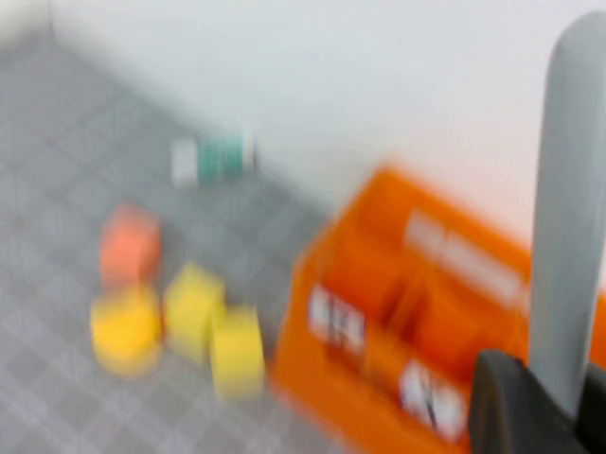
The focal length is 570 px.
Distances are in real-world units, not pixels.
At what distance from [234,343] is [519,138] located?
0.836 feet

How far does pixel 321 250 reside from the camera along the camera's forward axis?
39.1 centimetres

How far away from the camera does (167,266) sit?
49.9 cm

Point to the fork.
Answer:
(570, 207)

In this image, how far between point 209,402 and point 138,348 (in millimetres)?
66

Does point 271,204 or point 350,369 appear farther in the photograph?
point 271,204

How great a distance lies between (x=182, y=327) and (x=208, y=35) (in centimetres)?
26.8

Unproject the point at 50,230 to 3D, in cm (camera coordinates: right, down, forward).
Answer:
(-21.7, -0.8, 50.3)

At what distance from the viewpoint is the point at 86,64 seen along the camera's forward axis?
637 millimetres

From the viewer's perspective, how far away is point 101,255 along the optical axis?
49.5 centimetres

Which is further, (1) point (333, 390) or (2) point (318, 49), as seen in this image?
(2) point (318, 49)

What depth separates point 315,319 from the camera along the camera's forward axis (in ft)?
1.169

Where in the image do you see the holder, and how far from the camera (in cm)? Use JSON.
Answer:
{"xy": [379, 312], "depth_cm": 43.7}

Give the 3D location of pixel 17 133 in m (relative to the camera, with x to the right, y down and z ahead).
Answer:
(-0.275, -0.103, 0.562)

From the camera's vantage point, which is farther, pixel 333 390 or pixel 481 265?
pixel 481 265

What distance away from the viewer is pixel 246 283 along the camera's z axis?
500 mm

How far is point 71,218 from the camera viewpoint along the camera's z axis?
1.685 ft

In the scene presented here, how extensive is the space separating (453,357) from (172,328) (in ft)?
0.684

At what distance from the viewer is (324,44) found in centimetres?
46.0
